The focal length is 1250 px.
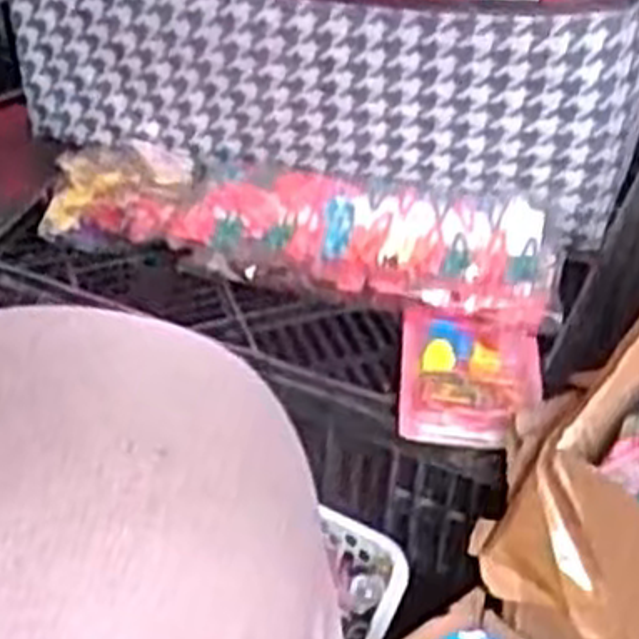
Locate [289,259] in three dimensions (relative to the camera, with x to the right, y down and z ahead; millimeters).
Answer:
(-19, -36, 766)

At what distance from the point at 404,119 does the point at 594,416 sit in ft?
0.79

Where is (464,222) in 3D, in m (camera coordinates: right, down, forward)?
(0.087, -0.058, 0.760)

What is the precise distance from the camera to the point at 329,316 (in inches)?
30.76

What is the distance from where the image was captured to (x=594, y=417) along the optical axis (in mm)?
606

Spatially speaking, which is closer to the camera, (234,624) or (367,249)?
(234,624)

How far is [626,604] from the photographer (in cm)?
60.7

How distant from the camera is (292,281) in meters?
0.78

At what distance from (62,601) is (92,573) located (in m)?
0.01

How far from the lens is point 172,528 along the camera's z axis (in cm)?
29.8

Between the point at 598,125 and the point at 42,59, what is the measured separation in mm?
370

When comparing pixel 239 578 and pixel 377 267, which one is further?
pixel 377 267

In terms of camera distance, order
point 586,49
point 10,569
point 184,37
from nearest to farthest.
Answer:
point 10,569, point 586,49, point 184,37

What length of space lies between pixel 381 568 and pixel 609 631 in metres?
0.17

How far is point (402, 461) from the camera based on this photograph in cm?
72.7

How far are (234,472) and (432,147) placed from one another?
1.622 feet

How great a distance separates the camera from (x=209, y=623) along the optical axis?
1.000 ft

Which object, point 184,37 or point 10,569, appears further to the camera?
point 184,37

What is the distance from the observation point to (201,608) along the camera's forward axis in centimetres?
30.3

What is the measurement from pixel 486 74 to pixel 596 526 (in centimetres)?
26.6

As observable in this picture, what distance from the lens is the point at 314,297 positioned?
77.8 cm

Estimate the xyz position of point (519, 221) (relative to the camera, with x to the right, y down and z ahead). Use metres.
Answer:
(0.117, -0.057, 0.745)

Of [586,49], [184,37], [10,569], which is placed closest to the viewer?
[10,569]
